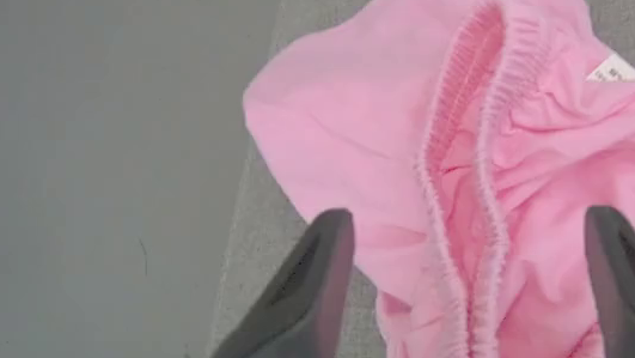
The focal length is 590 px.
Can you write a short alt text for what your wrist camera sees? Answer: A crumpled pink garment with a gathered elastic edge lies on a grey surface beneath two dark gripper fingers.
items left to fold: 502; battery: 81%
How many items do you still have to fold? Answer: I still have 502 items left to fold.
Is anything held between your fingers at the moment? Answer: No, nothing is gripped between my fingers, though there is pink fabric below them.
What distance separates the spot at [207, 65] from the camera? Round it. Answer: ~87 cm
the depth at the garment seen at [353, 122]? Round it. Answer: ~21 cm
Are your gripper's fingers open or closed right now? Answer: My gripper is open, with its two fingers spread well apart.
